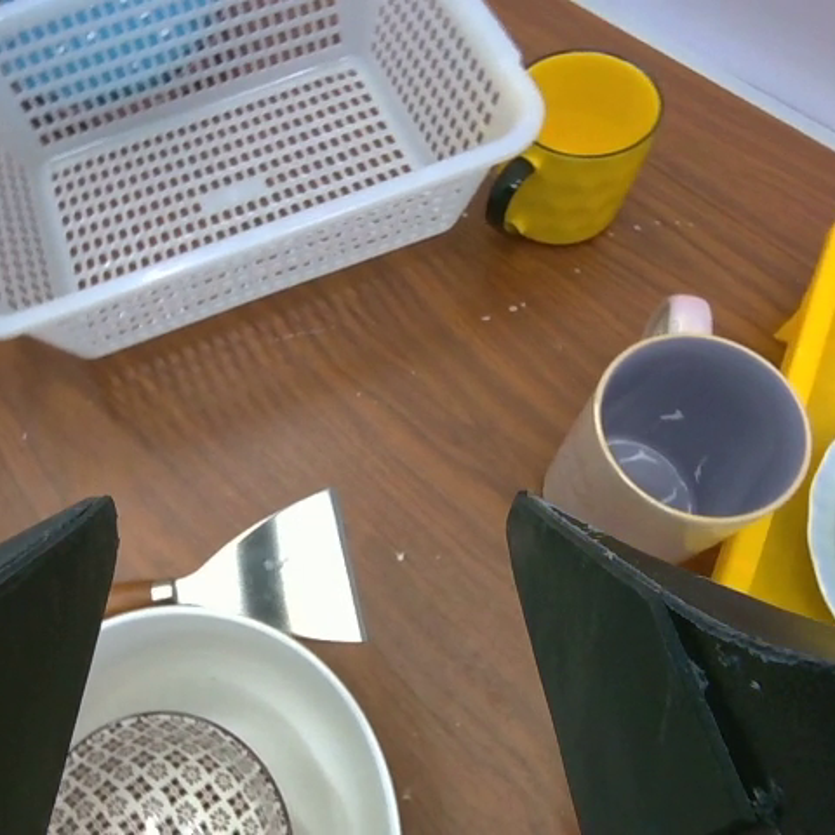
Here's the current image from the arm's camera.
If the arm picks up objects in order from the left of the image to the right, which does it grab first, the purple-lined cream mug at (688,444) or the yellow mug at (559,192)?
the yellow mug

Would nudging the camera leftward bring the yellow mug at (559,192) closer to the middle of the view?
no

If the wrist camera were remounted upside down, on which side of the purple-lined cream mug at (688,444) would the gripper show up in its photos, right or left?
right

